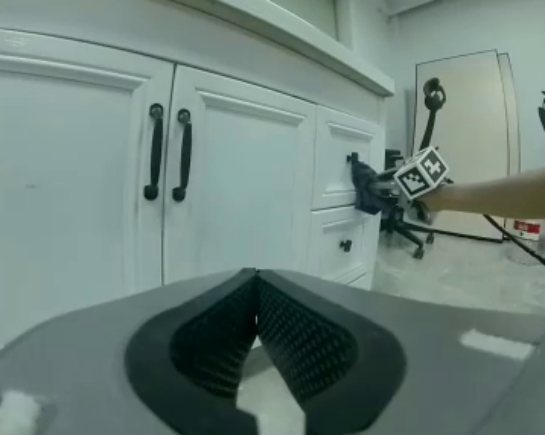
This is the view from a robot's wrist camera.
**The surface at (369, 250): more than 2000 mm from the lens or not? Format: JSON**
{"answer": false}

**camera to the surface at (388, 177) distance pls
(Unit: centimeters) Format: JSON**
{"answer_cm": 54.8}

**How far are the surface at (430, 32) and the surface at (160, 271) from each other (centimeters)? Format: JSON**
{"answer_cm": 341.6}

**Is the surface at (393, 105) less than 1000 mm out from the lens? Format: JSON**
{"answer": false}

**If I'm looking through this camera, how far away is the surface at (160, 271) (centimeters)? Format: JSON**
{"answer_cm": 29.6}

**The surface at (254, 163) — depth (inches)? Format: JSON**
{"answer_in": 14.1}

